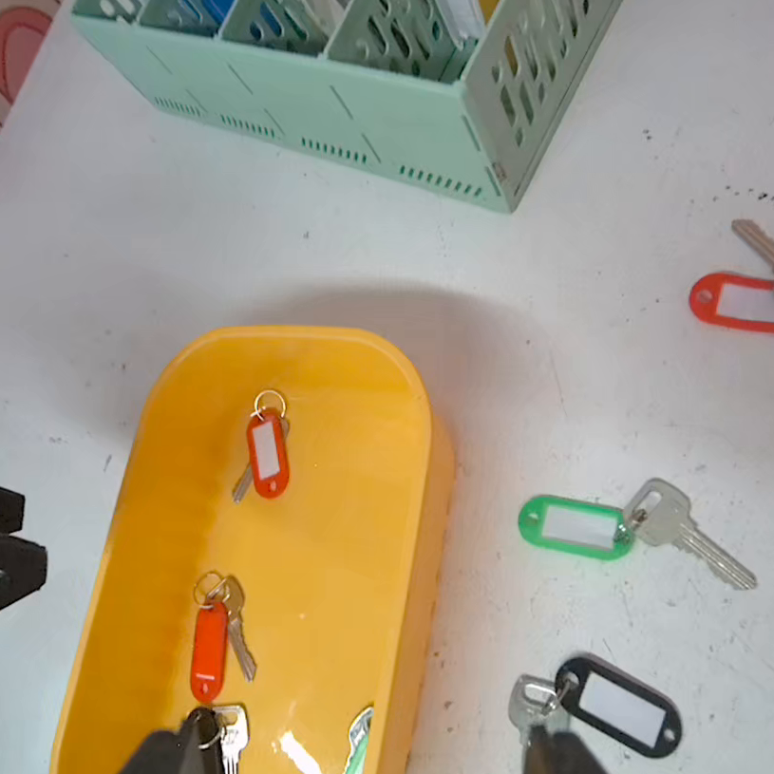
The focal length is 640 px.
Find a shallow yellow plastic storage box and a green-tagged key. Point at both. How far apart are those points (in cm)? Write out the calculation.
Shallow yellow plastic storage box: at (331, 553), depth: about 33.5 cm
Green-tagged key: at (566, 524), depth: about 28.5 cm
Gap across the image: about 11.0 cm
Depth gap = 33.5 - 28.5 = 5.0 cm
Straight-line distance = sqrt(gap across the image^2 + depth gap^2) = sqrt(11.0^2 + 5.0^2) = 12.1 cm
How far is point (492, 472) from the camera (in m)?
0.309
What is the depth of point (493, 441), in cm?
31.4
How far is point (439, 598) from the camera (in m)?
0.305
